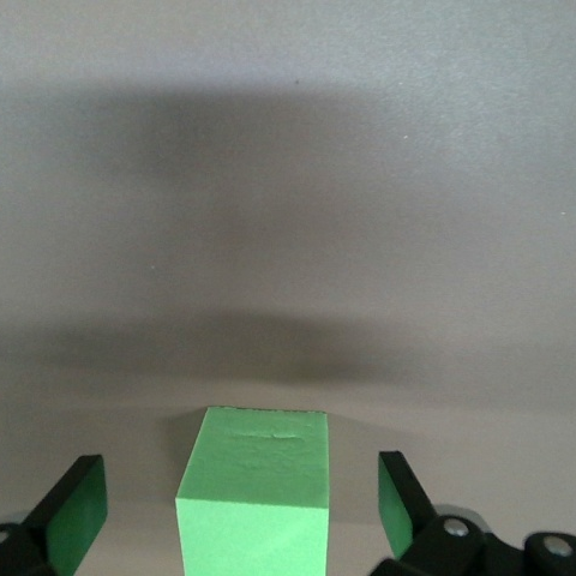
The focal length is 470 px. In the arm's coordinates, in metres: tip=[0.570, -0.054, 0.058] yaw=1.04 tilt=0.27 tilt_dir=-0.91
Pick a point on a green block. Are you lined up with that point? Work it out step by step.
Green block: at (257, 486)
Where the gripper would land: (263, 369)
Offset right in the image ~ 0.001 m
Offset up in the image ~ -0.028 m
Image right, in the arm's axes = (cos(yaw), sin(yaw)) = (cos(1.04), sin(1.04)) = (0.506, 0.862)
Image up, in the arm's axes = (-sin(yaw), cos(yaw)) = (-0.862, 0.506)
Move = offset right * image right + offset up * image up = 0.001 * (0.506, 0.862) + (-0.028) * (-0.862, 0.506) = (0.025, -0.013) m
Goal = tip + move = (0.570, -0.054) + (0.025, -0.013) = (0.595, -0.067) m
Length of the move = sqrt(0.025**2 + (-0.013)**2) = 0.028 m
Lined up (within 0.02 m)? 0.028 >= 0.02, so no
